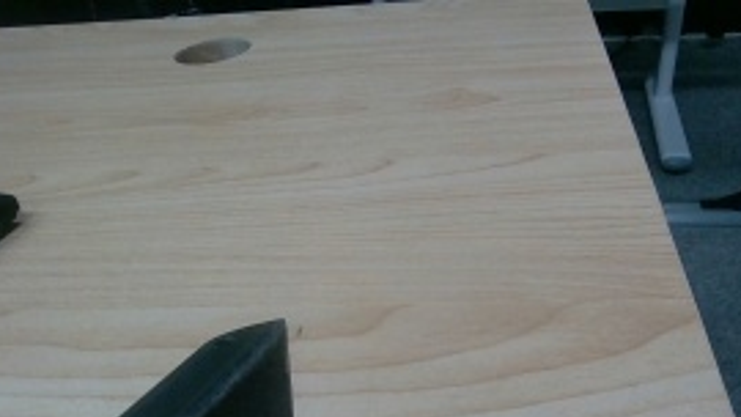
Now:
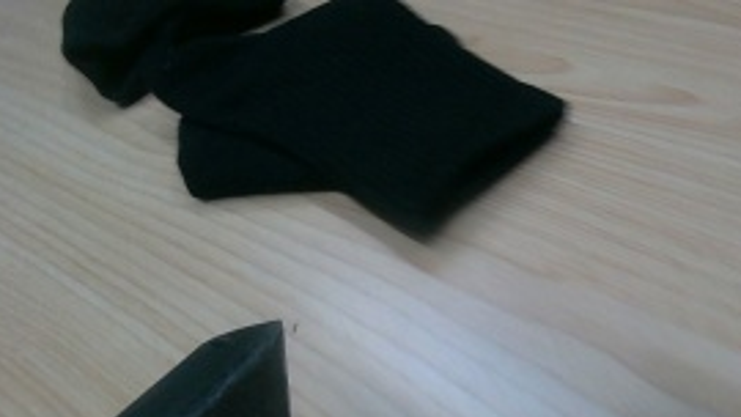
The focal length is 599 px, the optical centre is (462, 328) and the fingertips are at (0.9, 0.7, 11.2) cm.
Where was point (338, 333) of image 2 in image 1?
out of view
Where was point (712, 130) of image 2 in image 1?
[148, 187]
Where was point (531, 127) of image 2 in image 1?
out of view
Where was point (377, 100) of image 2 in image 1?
out of view
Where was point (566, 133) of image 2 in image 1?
[30, 220]
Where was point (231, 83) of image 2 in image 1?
out of view
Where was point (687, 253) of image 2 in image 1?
[119, 263]
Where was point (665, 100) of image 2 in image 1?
[113, 179]
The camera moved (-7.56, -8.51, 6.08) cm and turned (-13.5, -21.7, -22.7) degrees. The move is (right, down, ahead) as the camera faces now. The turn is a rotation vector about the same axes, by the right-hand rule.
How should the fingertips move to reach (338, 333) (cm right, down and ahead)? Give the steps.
Same point in image 1: out of view, so can't triangulate
Estimated depth ≈ 16.3 cm
Right of the camera = (x - centre x) × depth / focal length = (338 - 462) × 16.3 / 599 = -3.4 cm
Down from the camera = (y - centre y) × depth / focal length = (333 - 328) × 16.3 / 599 = 0.1 cm
Offset = (right, down, depth) - fingertips = (-3.4, 0.1, 16.3) - (0.9, 0.7, 11.2) = (-4.3, -0.6, 5.1) cm
Would closing now pinch that exact spot? no
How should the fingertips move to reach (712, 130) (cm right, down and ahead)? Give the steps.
Same point in image 1: (148, 187)
Lens distortion: small
Without the rotation = (148, 187) rotated by (13.5, 21.7, 22.7) degrees = (481, -19)
Disparity in x = 481 - 712 = -231 px
Pixels from centre = 481 - 462 = 19 px
Depth = (focal length × move right - pixels from centre × move ahead) / disparity = (599 × (-7.56) - 19 × 6.08) / (-231) = (-4528.44 - 115.52) / (-231) = -4643.96 / (-231) = 20.1 cm
Right of the camera = (x - centre x) × depth / focal length = (712 - 462) × 20.1 / 599 = 8.4 cm
Down from the camera = (y - centre y) × depth / focal length = (130 - 328) × 20.1 / 599 = -6.6 cm
Offset = (right, down, depth) - fingertips = (8.4, -6.6, 20.1) - (0.9, 0.7, 11.2) = (7.5, -7.3, 8.9) cm
Would closing now pinch that exact spot? no
